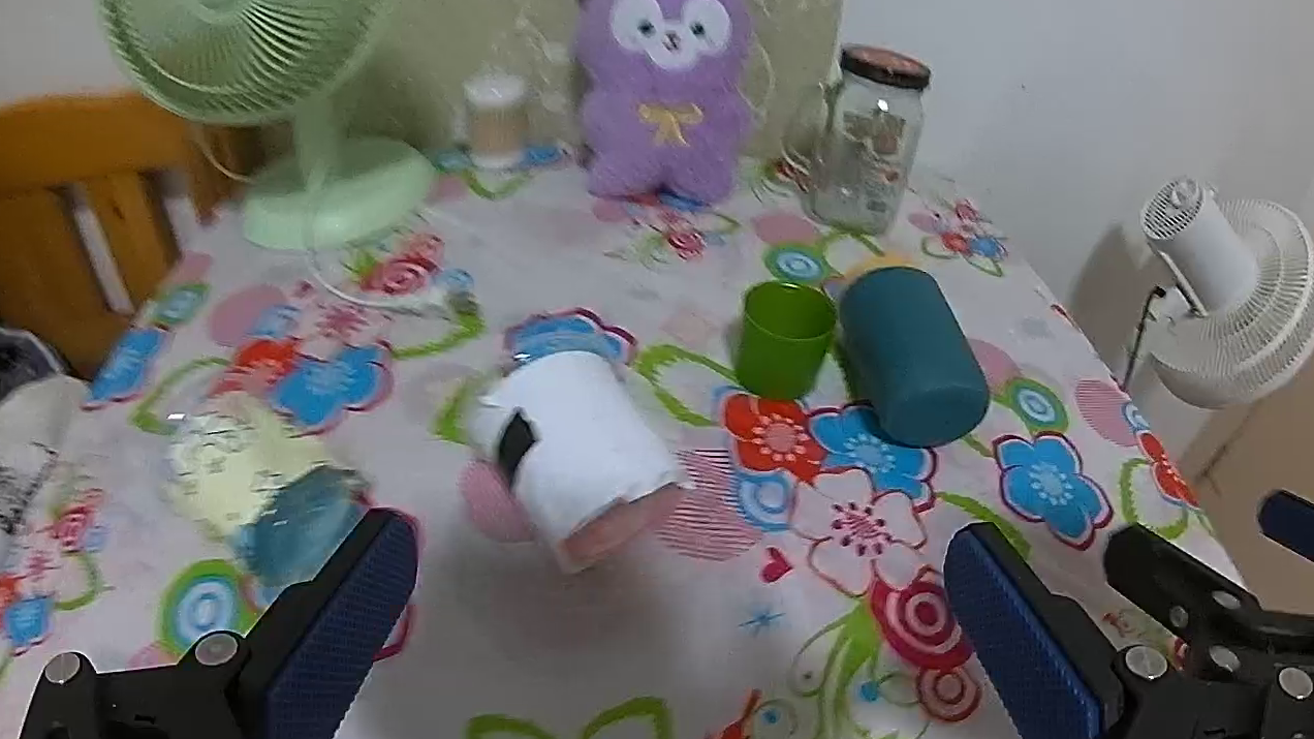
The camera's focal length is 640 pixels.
- For this photo, is the small green cup at (782,309) or the purple plush toy at (661,43) closer to the camera? Answer in JSON.
- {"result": "small green cup"}
- how long the small green cup at (782,309) is? (in centimetres) No need to be exact. Answer in JSON.
- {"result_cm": 7}
- The small green cup at (782,309) — how wide is it in reality? (in centimetres) No need to be exact. Answer in JSON.
- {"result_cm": 5}
